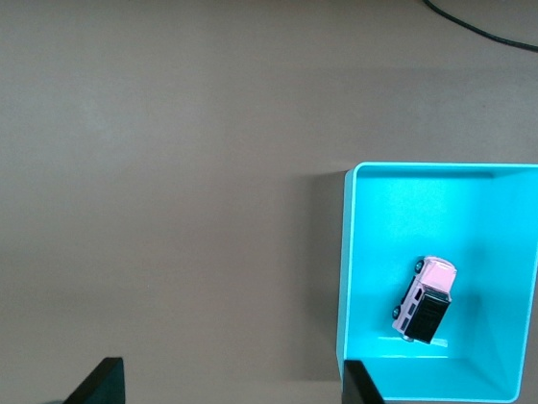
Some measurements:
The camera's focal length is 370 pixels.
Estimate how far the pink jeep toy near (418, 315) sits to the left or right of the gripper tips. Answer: 0.226 meters to the right
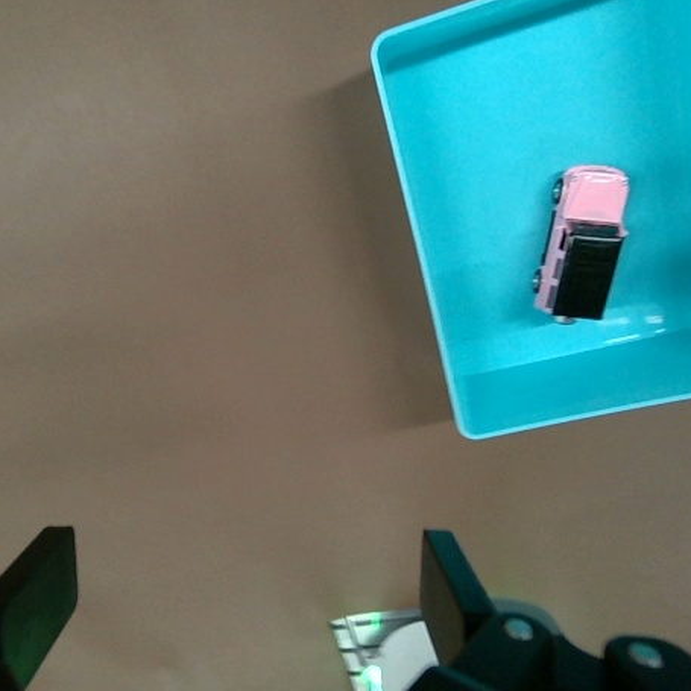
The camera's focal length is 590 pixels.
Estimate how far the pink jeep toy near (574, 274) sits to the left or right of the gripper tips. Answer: 0.229 meters to the right
